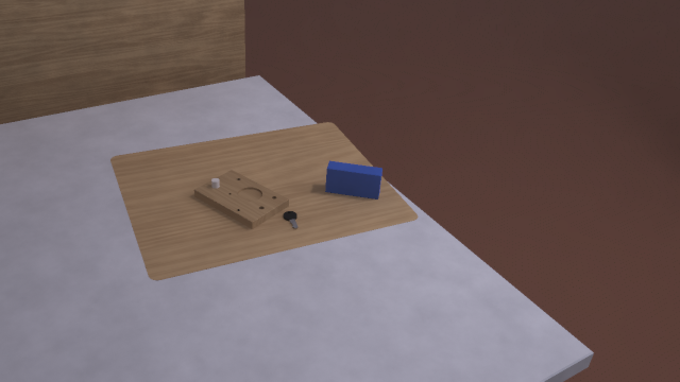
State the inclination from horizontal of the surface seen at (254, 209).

1°

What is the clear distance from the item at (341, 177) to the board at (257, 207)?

0.07 m

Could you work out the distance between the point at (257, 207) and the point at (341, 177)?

0.14 m

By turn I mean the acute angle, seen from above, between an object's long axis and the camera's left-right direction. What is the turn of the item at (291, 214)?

63°

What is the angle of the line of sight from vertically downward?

56°

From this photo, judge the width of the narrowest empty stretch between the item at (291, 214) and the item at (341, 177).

0.08 m

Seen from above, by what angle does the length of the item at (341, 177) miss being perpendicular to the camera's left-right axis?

84°

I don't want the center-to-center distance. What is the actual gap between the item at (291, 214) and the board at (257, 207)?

0.01 m

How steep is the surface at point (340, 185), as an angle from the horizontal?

90°

